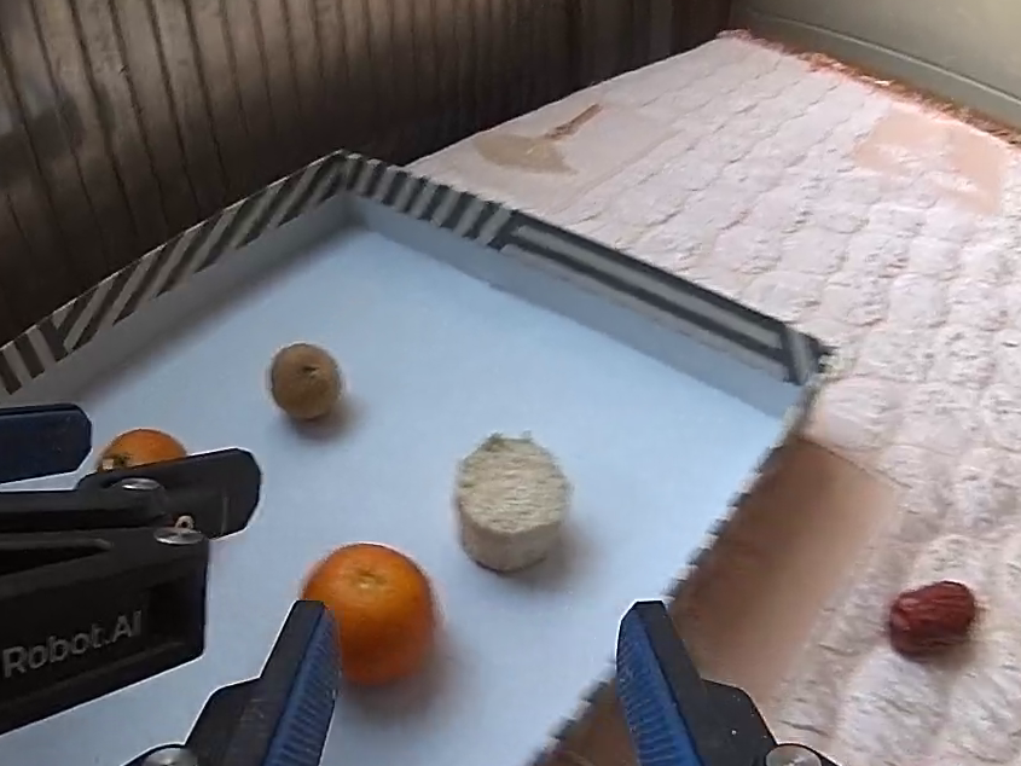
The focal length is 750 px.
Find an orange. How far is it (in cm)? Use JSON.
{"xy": [371, 610], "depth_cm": 16.5}
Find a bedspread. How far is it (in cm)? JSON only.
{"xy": [885, 302], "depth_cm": 28.3}
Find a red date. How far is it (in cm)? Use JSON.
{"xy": [933, 616], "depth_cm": 16.7}
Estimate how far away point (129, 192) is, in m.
0.381
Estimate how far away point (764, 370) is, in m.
0.229
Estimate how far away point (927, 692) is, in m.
0.165
